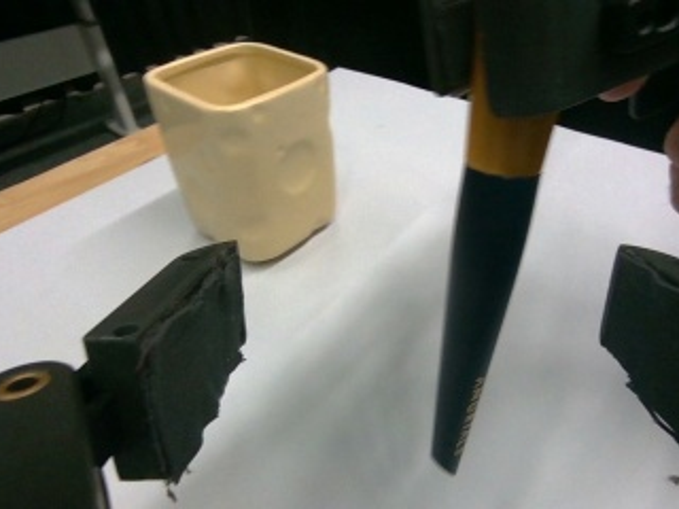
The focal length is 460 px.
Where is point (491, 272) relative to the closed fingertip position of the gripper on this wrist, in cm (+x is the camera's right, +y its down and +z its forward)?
(1.2, -0.4, -1.8)

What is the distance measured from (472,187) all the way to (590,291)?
232 millimetres

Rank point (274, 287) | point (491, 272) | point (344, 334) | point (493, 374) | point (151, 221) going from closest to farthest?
point (491, 272) → point (493, 374) → point (344, 334) → point (274, 287) → point (151, 221)

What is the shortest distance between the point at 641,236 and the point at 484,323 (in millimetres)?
278

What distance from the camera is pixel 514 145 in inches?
3.12

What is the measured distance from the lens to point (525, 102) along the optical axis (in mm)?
72

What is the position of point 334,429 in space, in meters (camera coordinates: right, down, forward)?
(-0.002, 0.084, 0.222)

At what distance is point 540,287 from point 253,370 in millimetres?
179

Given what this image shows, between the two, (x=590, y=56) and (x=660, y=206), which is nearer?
(x=590, y=56)

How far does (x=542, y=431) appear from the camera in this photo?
213mm

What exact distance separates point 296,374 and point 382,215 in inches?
5.72

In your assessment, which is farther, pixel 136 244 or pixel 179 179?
pixel 136 244

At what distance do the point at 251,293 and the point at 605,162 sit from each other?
0.319 meters

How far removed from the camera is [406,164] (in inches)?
15.58

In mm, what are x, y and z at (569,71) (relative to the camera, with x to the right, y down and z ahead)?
(37, -29, 70)

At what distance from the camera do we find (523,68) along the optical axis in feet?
0.228

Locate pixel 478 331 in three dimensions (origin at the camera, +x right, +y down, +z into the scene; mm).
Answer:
(32, 18, 104)

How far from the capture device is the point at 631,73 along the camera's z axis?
0.076 metres

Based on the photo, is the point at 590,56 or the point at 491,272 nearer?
the point at 590,56

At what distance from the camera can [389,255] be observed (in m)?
0.310

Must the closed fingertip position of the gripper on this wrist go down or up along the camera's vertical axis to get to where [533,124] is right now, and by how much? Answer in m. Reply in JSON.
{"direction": "up", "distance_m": 0.030}

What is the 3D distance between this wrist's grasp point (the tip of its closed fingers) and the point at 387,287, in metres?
0.178

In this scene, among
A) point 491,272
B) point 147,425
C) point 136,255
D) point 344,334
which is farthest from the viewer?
point 136,255

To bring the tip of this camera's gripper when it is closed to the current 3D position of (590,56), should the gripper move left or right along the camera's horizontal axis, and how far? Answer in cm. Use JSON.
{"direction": "right", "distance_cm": 2.1}

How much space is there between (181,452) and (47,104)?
2244 mm

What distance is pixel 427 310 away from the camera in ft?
0.894

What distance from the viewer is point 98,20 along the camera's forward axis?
1539 millimetres
